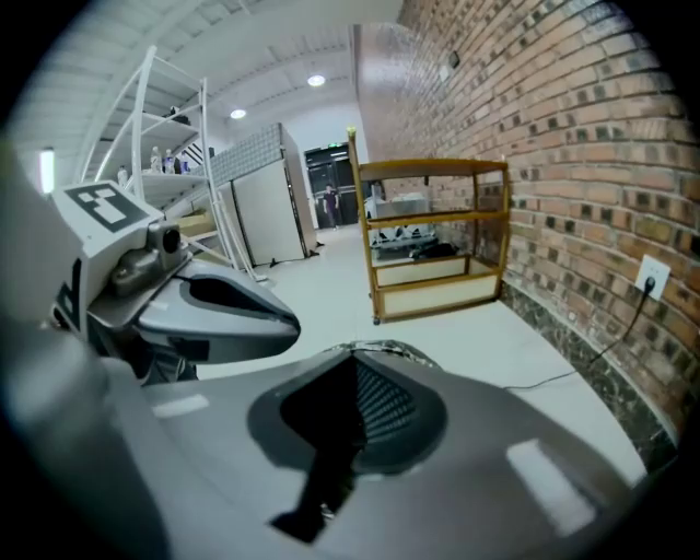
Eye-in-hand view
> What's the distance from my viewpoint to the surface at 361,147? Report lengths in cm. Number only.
474.4
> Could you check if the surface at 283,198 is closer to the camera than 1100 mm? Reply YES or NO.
NO
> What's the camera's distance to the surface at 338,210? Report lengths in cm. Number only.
546.8
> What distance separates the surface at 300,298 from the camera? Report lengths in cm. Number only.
115.7
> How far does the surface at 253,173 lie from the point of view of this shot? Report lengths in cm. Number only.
175.6
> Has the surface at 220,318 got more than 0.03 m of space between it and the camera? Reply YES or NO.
YES
